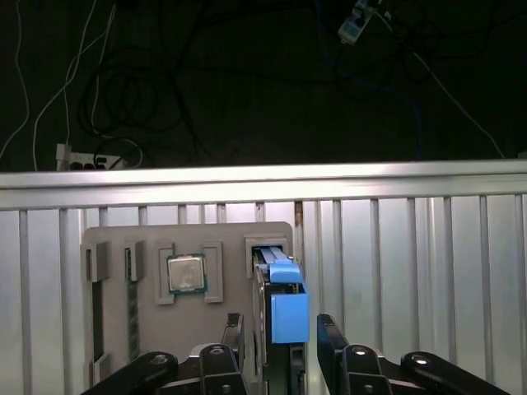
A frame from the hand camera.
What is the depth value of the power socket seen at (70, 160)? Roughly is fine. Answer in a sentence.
Seen from the camera, the power socket seen at (70, 160) lies at a depth of 113 cm.
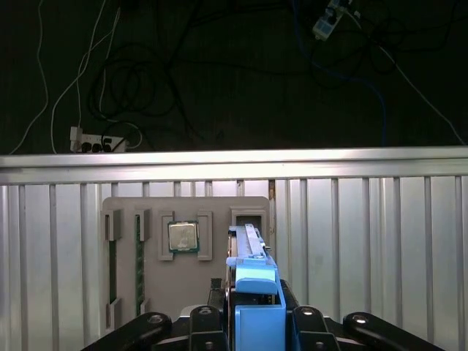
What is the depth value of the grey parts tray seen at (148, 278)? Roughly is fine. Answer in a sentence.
Seen from the camera, the grey parts tray seen at (148, 278) lies at a depth of 36 cm.
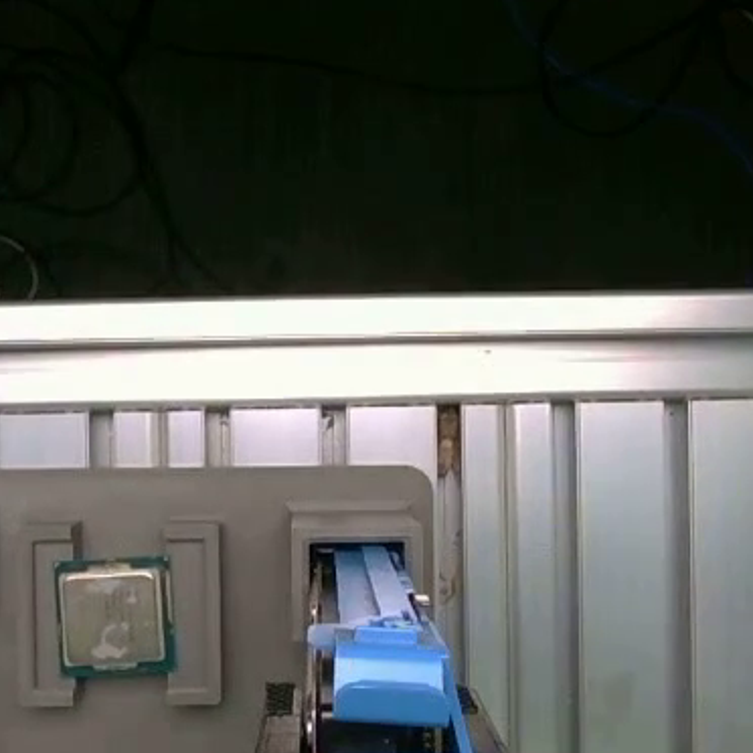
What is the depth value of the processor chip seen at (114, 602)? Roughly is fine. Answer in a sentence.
Seen from the camera, the processor chip seen at (114, 602) lies at a depth of 25 cm.
